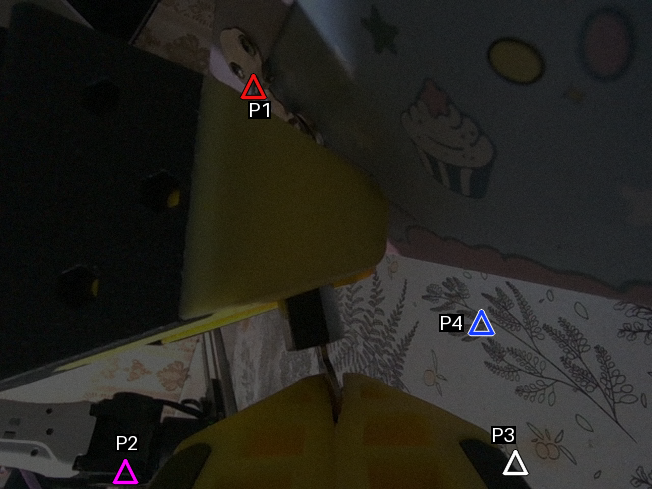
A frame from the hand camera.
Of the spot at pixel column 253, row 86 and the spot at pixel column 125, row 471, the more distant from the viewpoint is the spot at pixel column 125, row 471.
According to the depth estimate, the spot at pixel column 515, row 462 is 14.6 centimetres from the camera.
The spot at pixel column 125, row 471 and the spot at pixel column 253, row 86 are 43.5 centimetres apart.
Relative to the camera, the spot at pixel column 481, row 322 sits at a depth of 17.7 centimetres.
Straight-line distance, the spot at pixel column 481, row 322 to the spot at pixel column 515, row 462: 5.5 centimetres.
